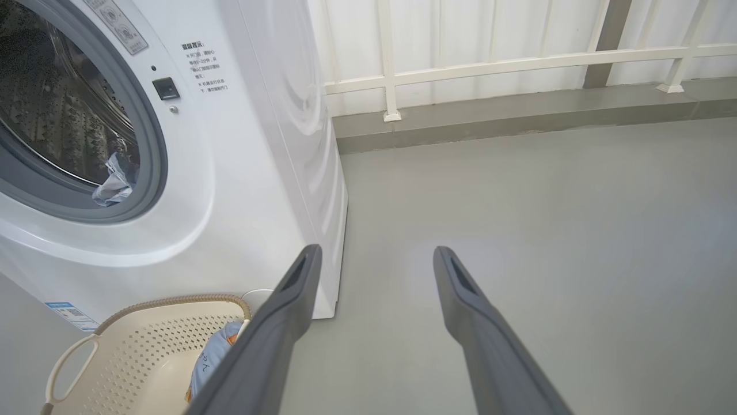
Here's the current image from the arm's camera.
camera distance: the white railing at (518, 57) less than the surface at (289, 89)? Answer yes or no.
no
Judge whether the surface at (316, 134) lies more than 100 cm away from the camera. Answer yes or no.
no
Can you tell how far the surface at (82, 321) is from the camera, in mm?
556 mm
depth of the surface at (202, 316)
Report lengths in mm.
492 mm
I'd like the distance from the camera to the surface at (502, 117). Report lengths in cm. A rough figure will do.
104 cm
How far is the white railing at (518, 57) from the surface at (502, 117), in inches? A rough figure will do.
9 in
